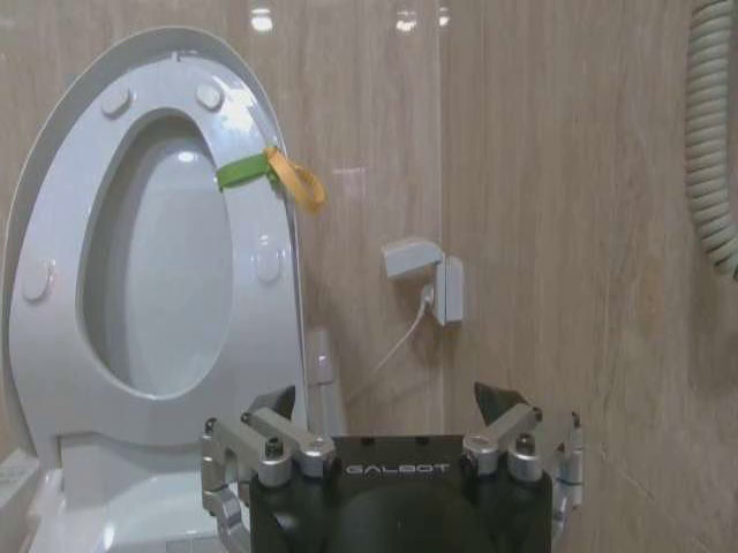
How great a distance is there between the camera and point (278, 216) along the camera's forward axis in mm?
511

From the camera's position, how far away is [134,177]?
553mm

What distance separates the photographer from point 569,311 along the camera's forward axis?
0.43 meters

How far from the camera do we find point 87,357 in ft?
1.58

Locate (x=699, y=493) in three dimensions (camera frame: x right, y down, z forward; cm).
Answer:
(23.9, 11.5, 27.6)

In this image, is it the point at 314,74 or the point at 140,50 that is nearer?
the point at 140,50

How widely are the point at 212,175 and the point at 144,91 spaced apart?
0.13 meters

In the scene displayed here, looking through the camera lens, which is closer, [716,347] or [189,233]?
[716,347]

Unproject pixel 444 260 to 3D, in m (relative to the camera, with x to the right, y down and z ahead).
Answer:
(0.141, -0.037, 0.765)

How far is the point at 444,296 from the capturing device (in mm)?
765

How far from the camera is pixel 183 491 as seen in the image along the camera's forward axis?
1.627 ft

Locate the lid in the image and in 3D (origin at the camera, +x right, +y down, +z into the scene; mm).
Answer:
(155,264), at (-328, -23, 553)

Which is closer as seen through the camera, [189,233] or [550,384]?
[550,384]

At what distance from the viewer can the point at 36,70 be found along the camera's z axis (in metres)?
0.76

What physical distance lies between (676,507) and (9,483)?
0.72 m

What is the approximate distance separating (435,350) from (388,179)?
1.082 ft

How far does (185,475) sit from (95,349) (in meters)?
0.18

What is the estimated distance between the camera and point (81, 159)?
0.53m
